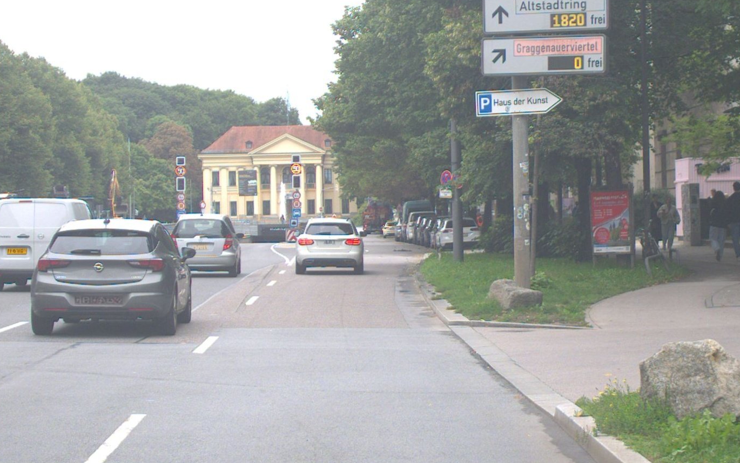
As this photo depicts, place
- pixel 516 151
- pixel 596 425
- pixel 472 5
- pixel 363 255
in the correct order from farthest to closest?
pixel 363 255 > pixel 472 5 > pixel 516 151 > pixel 596 425

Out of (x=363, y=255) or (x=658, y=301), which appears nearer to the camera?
(x=658, y=301)

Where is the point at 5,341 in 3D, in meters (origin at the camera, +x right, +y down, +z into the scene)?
(-4.54, 1.35, 22.96)

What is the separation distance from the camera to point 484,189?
4027 centimetres

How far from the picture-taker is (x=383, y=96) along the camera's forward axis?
52.3m

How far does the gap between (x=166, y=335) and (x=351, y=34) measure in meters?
29.7

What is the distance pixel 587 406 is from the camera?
14828 millimetres

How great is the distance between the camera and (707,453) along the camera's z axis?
1021 centimetres

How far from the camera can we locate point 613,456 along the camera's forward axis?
1108 cm

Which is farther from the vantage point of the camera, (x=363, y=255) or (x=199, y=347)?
(x=363, y=255)

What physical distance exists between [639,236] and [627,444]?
2552cm

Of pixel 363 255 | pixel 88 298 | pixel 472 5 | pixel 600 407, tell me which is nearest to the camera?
pixel 600 407

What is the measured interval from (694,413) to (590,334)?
39.3 feet

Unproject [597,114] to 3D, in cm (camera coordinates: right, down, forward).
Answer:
(367, -188, 2995)

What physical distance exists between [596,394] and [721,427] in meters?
5.39

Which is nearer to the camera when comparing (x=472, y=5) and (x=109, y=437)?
(x=109, y=437)

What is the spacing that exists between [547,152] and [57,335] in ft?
45.3

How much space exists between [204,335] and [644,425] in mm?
13379

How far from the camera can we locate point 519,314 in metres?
25.2

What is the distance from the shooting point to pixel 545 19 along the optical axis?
84.3ft

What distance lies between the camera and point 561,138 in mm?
29615

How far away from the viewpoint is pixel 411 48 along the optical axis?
43716 millimetres

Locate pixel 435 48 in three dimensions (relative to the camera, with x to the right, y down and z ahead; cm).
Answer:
(151, -418, 4252)
